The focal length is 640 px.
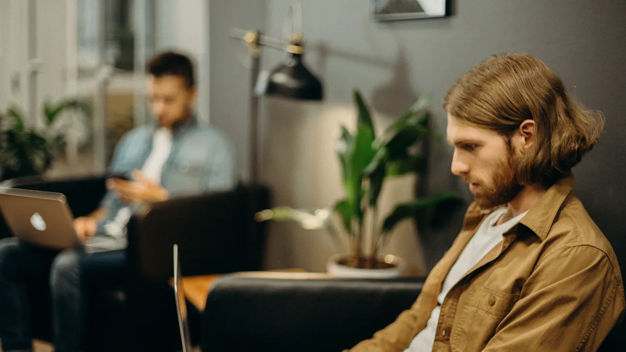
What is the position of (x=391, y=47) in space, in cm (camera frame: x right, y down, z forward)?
(28, -45, 225)

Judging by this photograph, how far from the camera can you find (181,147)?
118 inches

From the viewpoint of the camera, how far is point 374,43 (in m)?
2.34

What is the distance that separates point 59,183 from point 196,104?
3.17 ft

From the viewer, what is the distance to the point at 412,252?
7.29 ft

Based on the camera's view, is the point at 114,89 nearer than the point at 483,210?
No

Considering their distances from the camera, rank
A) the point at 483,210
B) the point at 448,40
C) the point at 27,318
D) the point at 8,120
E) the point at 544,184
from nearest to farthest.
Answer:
the point at 544,184 → the point at 483,210 → the point at 448,40 → the point at 27,318 → the point at 8,120

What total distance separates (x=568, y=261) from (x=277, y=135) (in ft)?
6.79

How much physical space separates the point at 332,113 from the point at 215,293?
1137mm

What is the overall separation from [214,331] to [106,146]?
2.79 metres

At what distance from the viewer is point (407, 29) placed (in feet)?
7.08

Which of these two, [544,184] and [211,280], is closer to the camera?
[544,184]

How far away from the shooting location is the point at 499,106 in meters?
1.25

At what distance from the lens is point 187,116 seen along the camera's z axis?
120 inches

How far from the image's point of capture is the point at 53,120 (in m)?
3.87

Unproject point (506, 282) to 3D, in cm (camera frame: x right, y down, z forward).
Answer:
(37, 20, 122)

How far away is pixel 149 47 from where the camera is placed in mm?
4070

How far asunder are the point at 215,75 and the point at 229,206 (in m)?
0.90

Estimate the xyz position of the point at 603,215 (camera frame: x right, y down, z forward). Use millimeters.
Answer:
(674, 92, 1484)

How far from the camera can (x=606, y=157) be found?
1.48 meters

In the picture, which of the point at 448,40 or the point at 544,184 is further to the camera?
the point at 448,40

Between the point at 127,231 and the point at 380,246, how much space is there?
0.95 meters

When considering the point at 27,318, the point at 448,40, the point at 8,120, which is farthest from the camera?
the point at 8,120
